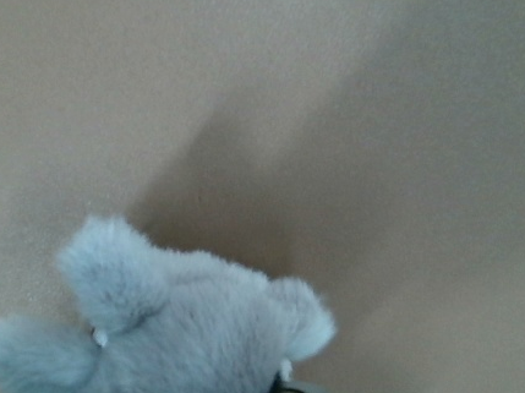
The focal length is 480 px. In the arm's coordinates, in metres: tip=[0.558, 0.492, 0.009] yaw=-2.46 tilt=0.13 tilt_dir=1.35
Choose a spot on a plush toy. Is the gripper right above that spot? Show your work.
Plush toy: at (167, 374)
Where the gripper would land: (191, 352)
Gap right in the image: about 0.003 m
Gap up in the image: about 0.026 m, ignoring height (the point only appears below the landing spot because of the viewpoint)
Image right, in the arm's axes = (cos(yaw), sin(yaw)) = (cos(-2.46), sin(-2.46)) = (-0.777, -0.630)
Image up, in the arm's axes = (-sin(yaw), cos(yaw)) = (0.630, -0.777)
Move = gap right * image right + gap up * image up = 0.003 * (-0.777, -0.630) + 0.026 * (0.630, -0.777) = (0.014, -0.022) m
Goal = tip + move = (0.558, 0.492) + (0.014, -0.022) = (0.572, 0.470) m
Length of the move = sqrt(0.014^2 + (-0.022)^2) = 0.026 m
Lined up (within 0.02 m)? 0.026 >= 0.02, so no
